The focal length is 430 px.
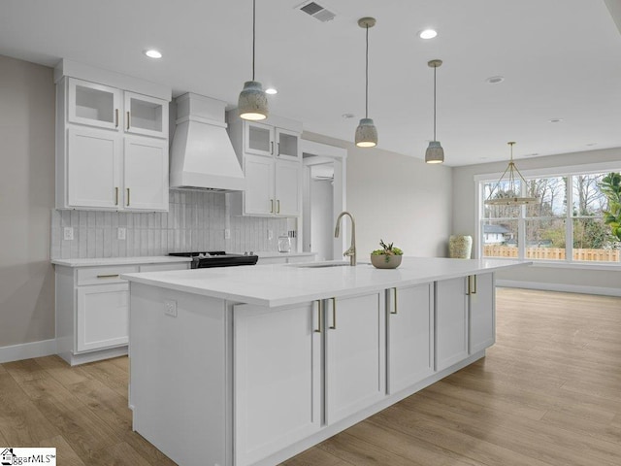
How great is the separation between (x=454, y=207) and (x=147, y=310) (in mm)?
8491

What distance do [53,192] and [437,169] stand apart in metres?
7.35

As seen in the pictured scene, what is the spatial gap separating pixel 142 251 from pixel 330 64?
2636 millimetres

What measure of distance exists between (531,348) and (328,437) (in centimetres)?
267

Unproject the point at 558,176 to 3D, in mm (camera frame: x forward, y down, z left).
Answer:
(8242, -1077, -4705)

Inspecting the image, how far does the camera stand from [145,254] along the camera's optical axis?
4.52 metres

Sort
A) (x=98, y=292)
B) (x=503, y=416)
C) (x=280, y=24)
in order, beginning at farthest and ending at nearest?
(x=98, y=292)
(x=280, y=24)
(x=503, y=416)

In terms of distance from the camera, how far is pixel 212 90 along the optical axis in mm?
4500

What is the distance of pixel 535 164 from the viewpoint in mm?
8469

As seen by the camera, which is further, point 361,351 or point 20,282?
point 20,282

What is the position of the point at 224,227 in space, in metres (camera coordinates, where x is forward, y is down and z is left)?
(5.26, -0.06, 1.04)

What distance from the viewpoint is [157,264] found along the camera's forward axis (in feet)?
13.1

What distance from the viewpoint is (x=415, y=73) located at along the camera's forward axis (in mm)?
4008

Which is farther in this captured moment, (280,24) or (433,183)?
(433,183)

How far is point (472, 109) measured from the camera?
5188 mm

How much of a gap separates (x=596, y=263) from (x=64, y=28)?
8571 mm

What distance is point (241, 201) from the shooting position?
5121 mm

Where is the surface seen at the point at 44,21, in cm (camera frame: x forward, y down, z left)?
(307, -149, 188)

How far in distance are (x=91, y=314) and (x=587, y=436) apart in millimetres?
3598

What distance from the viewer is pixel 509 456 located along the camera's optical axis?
2.12 metres

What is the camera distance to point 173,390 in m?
2.08

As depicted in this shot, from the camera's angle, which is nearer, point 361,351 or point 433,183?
point 361,351

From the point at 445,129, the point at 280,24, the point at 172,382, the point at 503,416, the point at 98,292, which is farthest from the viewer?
the point at 445,129
